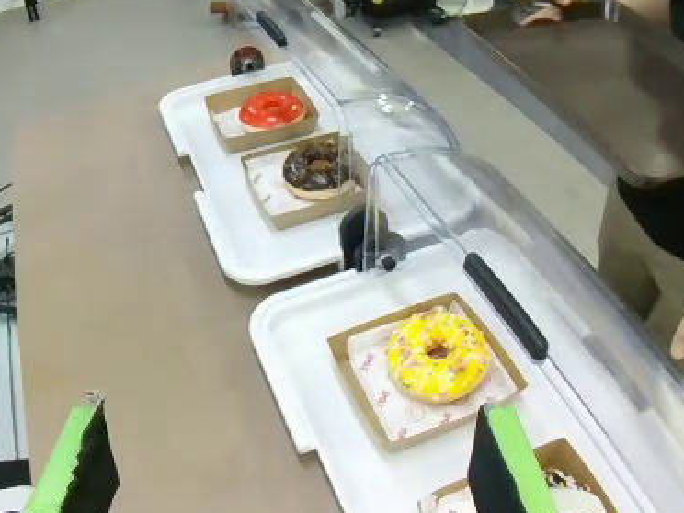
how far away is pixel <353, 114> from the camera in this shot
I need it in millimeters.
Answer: I'd say 635 millimeters.
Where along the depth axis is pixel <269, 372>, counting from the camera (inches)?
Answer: That's 24.0 inches.
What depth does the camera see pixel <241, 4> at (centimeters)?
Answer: Maybe 88.2 centimeters.
